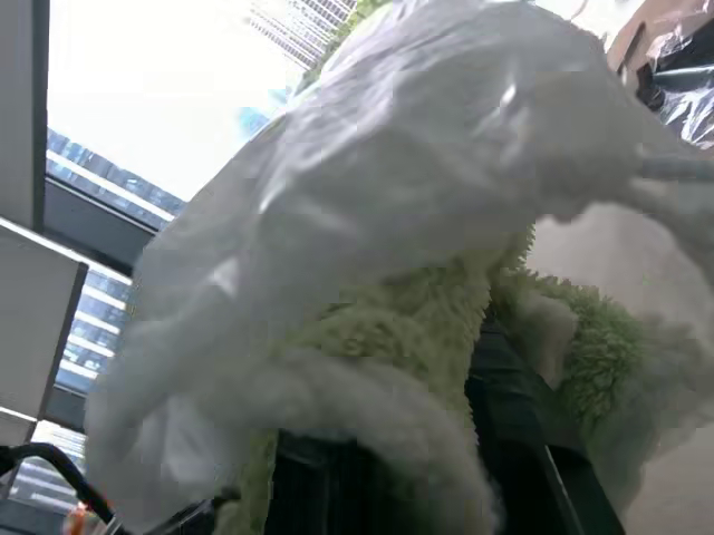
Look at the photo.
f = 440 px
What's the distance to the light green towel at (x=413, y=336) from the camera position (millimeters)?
61 millimeters from the camera.
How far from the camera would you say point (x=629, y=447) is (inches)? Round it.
3 inches, roughly.
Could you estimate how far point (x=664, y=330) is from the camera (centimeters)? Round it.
Estimated at 9 centimeters.
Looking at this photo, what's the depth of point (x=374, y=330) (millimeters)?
Maybe 60 millimeters.
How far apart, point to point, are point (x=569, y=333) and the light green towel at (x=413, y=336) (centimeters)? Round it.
They're about 4 centimeters apart.
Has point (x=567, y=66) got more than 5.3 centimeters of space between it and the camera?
Yes.
